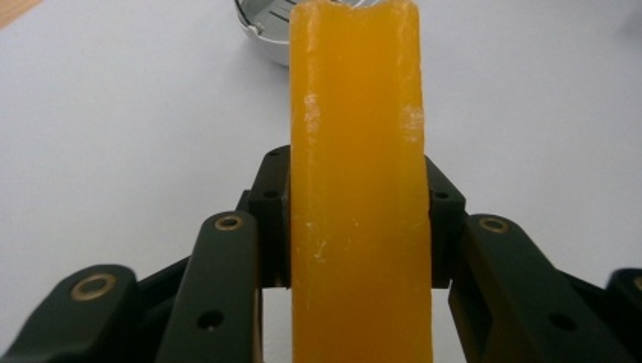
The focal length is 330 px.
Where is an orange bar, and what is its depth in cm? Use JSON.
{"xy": [358, 173], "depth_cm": 7.8}
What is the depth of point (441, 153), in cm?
24.6
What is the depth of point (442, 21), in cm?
27.9
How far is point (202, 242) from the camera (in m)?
0.069
